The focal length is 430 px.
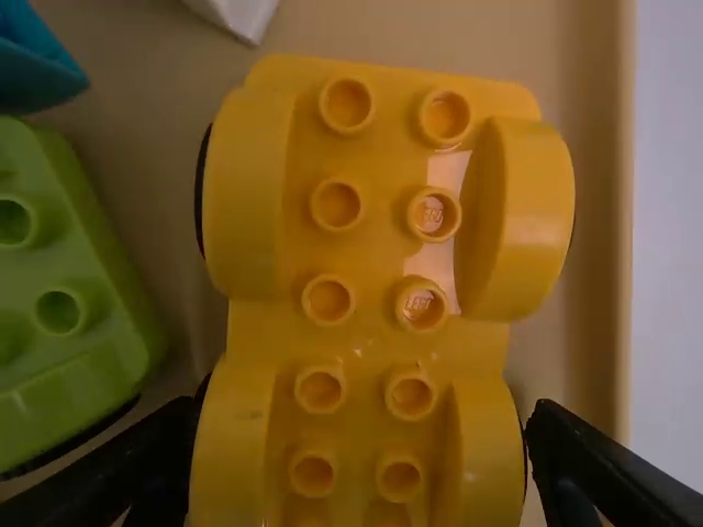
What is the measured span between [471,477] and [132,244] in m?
0.082

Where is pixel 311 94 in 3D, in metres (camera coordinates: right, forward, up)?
(-0.008, 0.069, 0.028)

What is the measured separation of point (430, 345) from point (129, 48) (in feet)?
0.280

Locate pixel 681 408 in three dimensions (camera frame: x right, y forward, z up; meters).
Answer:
(0.081, 0.107, -0.036)

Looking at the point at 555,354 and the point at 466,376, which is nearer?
the point at 466,376

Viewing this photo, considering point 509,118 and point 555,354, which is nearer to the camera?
point 509,118

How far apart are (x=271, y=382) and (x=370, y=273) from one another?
25mm

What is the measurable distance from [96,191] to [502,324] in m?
0.088

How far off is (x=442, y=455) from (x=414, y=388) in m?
0.013

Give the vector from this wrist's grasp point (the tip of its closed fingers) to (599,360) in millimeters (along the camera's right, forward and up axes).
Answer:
(56, 6, 12)

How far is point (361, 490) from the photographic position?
0.080 meters

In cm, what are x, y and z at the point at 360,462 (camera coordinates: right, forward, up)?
(0.0, 7.9, -3.6)

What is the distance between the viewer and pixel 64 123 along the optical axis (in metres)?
0.089

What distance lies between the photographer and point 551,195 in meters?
0.065

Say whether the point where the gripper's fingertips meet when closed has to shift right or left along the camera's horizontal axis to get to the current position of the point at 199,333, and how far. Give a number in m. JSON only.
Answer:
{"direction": "left", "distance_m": 0.037}

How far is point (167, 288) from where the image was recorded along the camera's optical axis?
9.5 centimetres

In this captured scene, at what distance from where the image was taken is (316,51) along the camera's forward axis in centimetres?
8.9

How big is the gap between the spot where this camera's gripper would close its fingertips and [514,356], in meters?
0.039

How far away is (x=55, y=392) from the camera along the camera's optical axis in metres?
0.071

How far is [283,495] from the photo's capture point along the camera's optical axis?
78mm

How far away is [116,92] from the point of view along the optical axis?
0.089 meters

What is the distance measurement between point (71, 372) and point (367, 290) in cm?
5.2

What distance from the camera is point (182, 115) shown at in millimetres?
90

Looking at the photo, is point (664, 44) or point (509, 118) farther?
point (664, 44)
